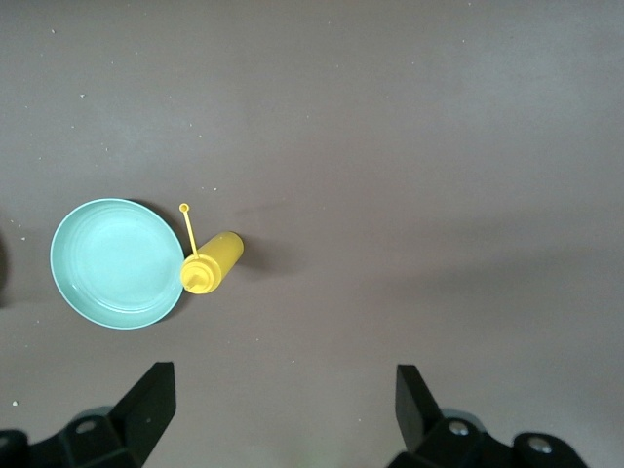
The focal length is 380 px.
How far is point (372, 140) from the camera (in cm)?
53.3
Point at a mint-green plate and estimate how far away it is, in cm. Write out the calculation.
Pixel: (115, 253)
Edges: (117, 199), (117, 328)
Apparent size = 328 − 199 = 129 px
True size ≈ 19.6 cm
Depth = focal length × true size / apparent size = 380 × 19.6 / 129 = 57.7 cm
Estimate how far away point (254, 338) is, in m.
0.59
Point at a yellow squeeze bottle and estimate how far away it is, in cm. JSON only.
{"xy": [207, 267], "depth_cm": 42.2}
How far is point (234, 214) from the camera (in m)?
0.56
